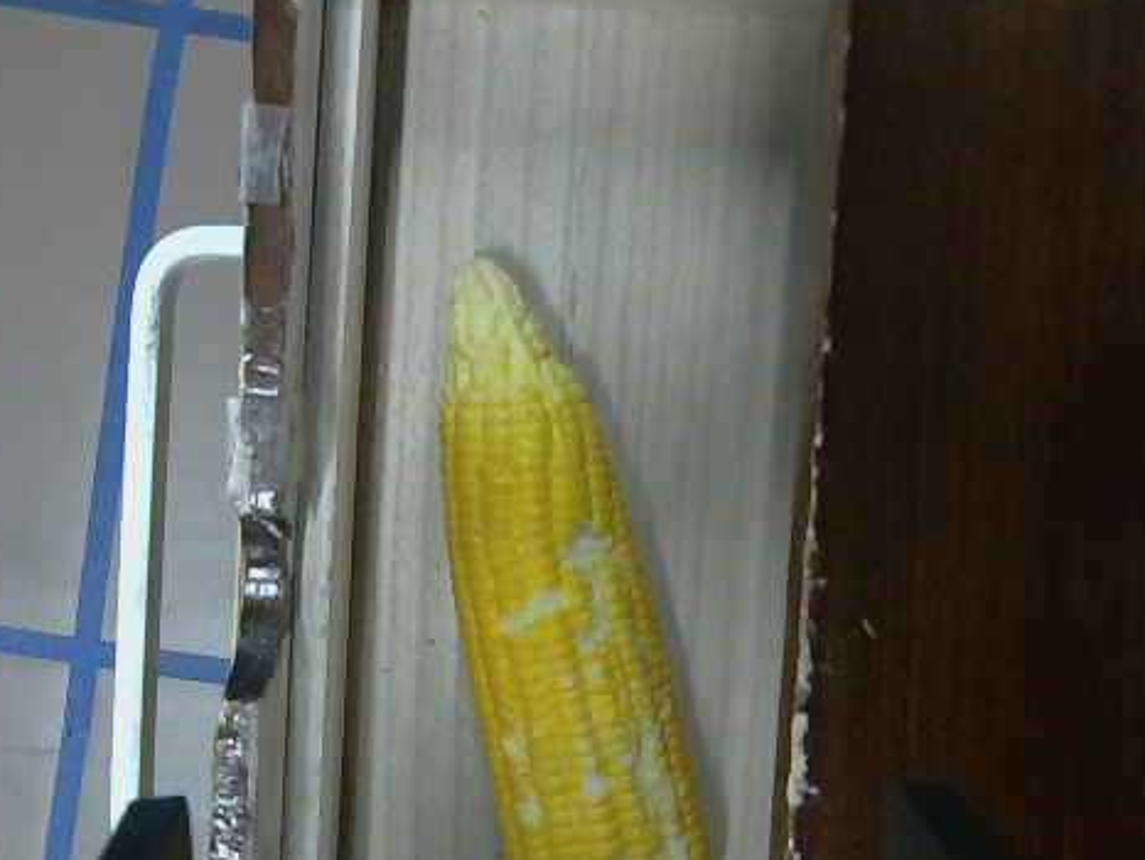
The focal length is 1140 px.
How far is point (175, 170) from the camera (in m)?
0.444
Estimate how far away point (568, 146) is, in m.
0.301
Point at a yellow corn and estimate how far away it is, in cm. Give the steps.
Pixel: (568, 667)
Endpoints: (466, 648), (652, 613)
Size in the image = √((652 - 466)² + (648 - 613)²) = 189 px
Physical size ≈ 4.7 cm
Distance from the camera = focal length × physical size / size in the image = 1140 × 4.7 / 189 = 28.3 cm
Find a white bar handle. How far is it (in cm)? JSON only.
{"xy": [185, 249], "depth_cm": 30.5}
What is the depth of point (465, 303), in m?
0.280
